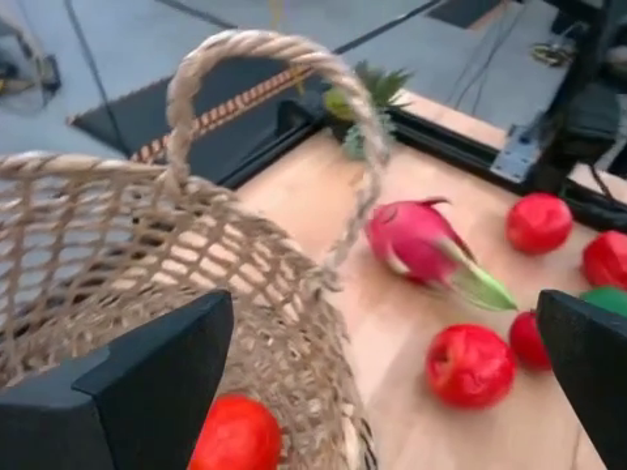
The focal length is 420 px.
**Question:** Which direction in the image, down or up, should the red fruit at (470,360) be moved toward the basket at (79,242)?
**Answer:** Up

**Question:** The basket at (79,242) stays where it is. Does the red fruit at (470,360) need to be moved left or right to reach it?
**Answer:** Left

